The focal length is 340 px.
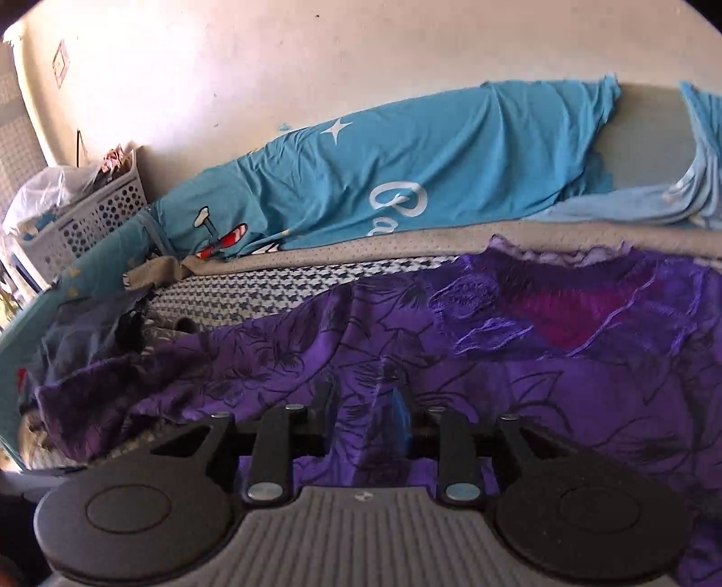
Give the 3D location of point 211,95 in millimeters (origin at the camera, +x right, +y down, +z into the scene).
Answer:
(-289, -418, 501)

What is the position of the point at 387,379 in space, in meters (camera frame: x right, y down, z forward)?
(0.018, 0.048, 0.243)

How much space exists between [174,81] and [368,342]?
2.243 feet

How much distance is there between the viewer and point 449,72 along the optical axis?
0.35 meters

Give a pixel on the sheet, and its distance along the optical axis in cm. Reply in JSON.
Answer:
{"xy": [406, 181], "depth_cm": 37.7}

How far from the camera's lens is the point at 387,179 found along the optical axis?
387mm

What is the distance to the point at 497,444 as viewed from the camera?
8.0cm

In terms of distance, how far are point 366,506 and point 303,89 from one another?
0.56 meters

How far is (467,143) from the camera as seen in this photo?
320 mm

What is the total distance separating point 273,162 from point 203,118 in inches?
10.52

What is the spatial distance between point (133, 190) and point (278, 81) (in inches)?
19.79

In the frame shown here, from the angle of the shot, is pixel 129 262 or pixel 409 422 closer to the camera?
pixel 409 422

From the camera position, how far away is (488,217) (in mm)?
342

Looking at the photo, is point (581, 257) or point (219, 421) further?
point (581, 257)

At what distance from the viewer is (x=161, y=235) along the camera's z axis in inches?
25.02

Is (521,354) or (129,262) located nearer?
(521,354)

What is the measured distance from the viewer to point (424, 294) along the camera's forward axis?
281 millimetres

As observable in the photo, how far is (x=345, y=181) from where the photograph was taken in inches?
15.98
